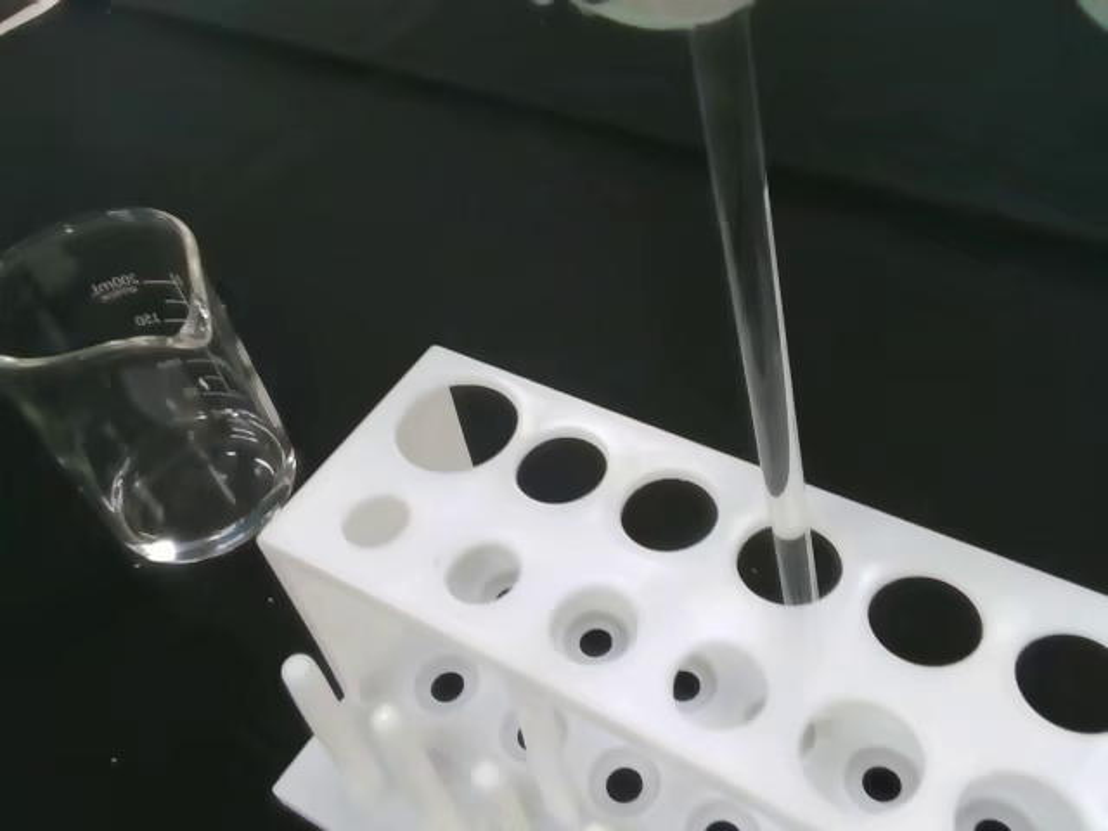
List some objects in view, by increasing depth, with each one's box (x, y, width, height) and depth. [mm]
- white test tube rack: [260, 348, 848, 483], 227 mm
- clear glass beaker: [0, 208, 296, 355], 285 mm

